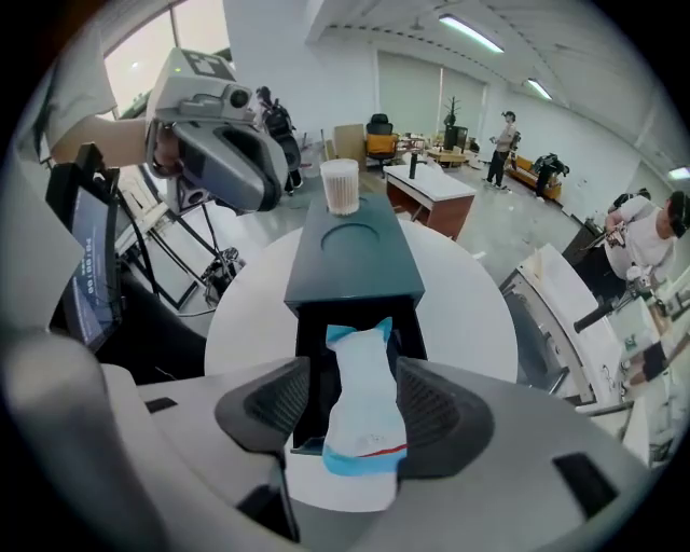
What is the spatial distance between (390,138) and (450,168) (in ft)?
5.932

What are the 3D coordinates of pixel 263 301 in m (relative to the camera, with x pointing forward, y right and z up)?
(0.259, -0.143, -0.037)

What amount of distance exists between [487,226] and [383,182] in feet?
6.001

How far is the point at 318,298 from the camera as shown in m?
0.171

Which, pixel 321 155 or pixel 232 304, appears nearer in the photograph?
pixel 232 304

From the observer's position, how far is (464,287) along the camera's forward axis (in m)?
0.247

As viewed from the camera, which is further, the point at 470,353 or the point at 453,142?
the point at 453,142

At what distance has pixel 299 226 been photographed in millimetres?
1708

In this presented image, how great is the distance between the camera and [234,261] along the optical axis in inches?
48.71

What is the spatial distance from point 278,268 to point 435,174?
1.343 meters

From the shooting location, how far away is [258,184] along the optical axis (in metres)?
0.091

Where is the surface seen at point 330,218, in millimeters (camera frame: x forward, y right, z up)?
(264, -29, 102)

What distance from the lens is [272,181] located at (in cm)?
10.0

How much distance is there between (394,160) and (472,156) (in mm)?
2661

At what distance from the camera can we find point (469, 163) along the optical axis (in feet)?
11.177

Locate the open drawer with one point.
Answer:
(313, 334)

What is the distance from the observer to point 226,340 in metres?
0.216

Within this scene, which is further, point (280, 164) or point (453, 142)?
point (453, 142)
